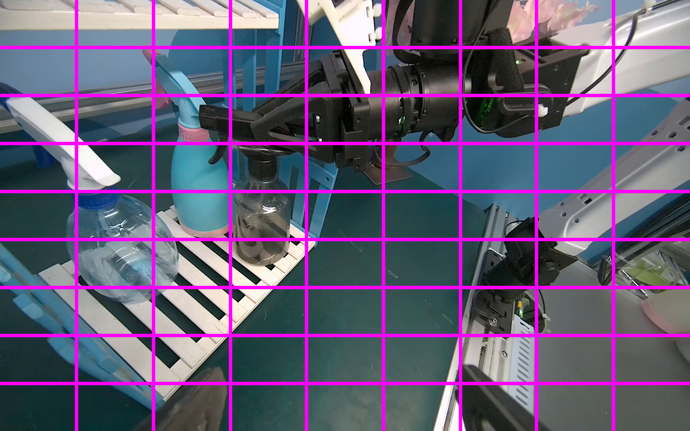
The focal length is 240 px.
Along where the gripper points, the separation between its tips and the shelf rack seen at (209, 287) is 7.3 in.
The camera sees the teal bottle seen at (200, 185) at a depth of 11.8 in.
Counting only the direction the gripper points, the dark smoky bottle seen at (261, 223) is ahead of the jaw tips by 8.2 in.
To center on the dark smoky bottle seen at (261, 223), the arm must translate left.
